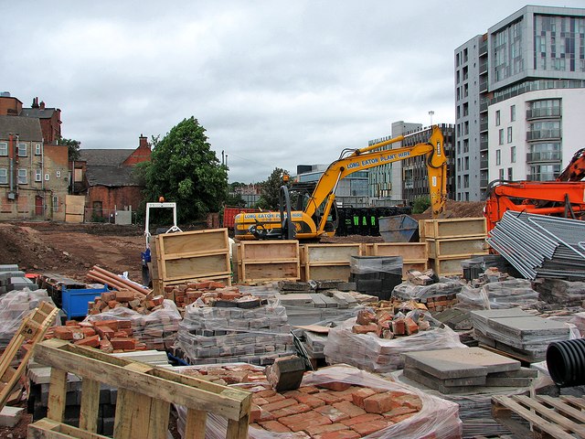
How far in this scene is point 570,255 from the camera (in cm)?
935

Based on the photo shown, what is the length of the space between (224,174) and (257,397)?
132 ft

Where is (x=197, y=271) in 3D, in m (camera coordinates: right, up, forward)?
(-1.91, -1.04, 11.45)

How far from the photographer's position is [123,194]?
5325cm

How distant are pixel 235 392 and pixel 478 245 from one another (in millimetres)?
11649

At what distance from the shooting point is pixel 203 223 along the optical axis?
143 feet

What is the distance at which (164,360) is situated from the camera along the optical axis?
20.6 ft

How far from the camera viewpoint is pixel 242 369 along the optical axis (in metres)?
6.23

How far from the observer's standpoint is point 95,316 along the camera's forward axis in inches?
322

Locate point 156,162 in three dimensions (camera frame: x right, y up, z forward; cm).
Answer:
(-1078, 454, 4497)

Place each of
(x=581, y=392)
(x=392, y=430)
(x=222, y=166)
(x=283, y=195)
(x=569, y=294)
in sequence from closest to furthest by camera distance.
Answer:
(x=392, y=430) → (x=581, y=392) → (x=569, y=294) → (x=283, y=195) → (x=222, y=166)

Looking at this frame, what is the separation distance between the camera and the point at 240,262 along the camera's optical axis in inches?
482

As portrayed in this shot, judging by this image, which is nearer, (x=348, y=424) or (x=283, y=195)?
(x=348, y=424)

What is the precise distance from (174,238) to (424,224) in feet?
21.0

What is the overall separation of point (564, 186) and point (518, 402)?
12554 millimetres

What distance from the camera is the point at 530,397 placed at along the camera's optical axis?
514 cm

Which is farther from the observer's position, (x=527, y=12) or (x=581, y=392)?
(x=527, y=12)

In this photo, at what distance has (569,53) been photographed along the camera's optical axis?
2341 inches

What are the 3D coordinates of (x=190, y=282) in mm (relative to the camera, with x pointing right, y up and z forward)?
(-2009, -1234, 11164)

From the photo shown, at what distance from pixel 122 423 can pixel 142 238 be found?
107 ft

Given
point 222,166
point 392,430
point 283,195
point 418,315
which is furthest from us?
point 222,166

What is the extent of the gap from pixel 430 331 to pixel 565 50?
62089mm

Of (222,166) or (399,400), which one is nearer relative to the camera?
(399,400)
